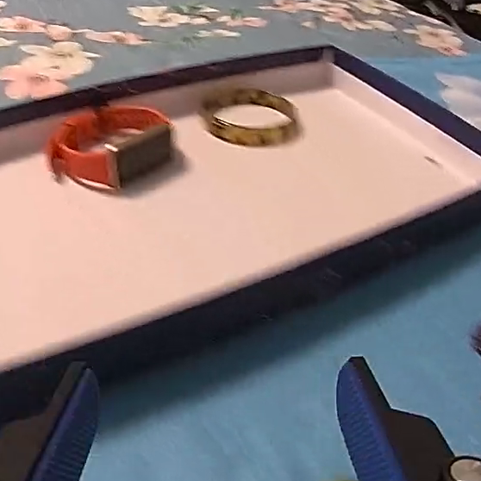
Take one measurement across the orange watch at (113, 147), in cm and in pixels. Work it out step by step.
Actual size ≈ 7.0 cm
Edge pixels: (48, 160), (172, 137)
Size in pixels = sqrt((172 - 48)^2 + (160 - 137)^2) = 126 px
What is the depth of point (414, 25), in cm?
83.3
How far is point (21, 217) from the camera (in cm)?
25.8
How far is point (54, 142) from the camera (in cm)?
28.2
